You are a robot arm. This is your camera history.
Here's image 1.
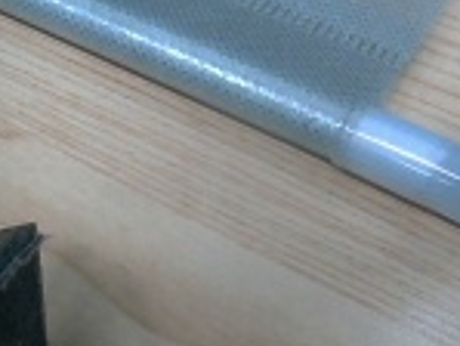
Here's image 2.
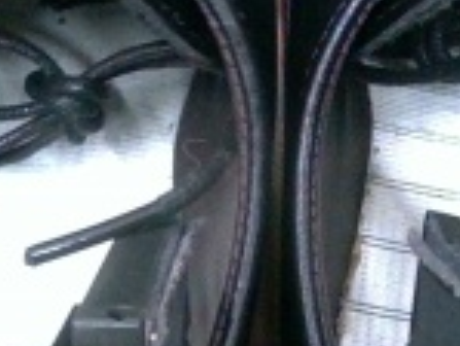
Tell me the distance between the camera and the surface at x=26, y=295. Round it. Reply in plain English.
Roughly 7 in from the viewpoint.
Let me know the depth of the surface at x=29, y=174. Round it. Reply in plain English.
That's 7 in.
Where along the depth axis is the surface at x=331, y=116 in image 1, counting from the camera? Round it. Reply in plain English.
Estimated at 5 in.
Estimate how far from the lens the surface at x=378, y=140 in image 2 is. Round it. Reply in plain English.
About 7 in.
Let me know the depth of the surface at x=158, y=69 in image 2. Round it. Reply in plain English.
It's roughly 7 in from the lens.
